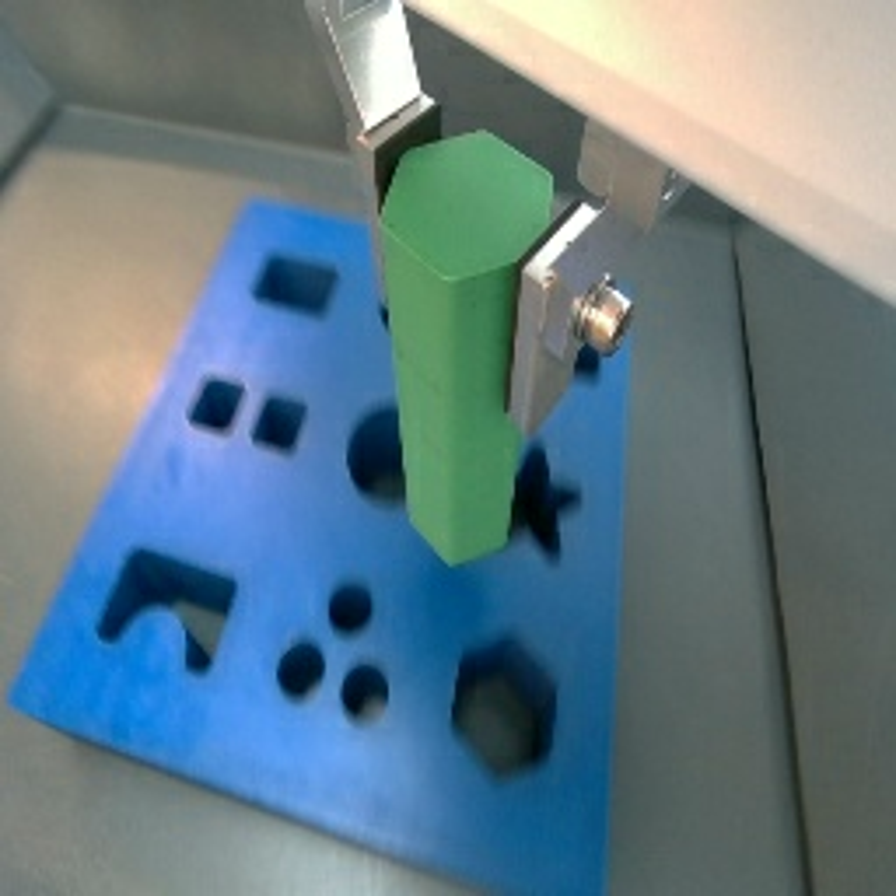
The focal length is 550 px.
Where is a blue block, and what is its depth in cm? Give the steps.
Location: (250, 607)
Endpoints: (135, 448), (615, 633)
Span in pixels = sqrt((615 - 135)^2 + (633 - 448)^2) = 514 px
Real span: about 22.2 cm
Depth = focal length * real span / span in pixels = 550 * 22.2 / 514 = 23.8 cm
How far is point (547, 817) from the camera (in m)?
0.196
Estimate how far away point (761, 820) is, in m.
0.243
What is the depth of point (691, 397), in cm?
33.8
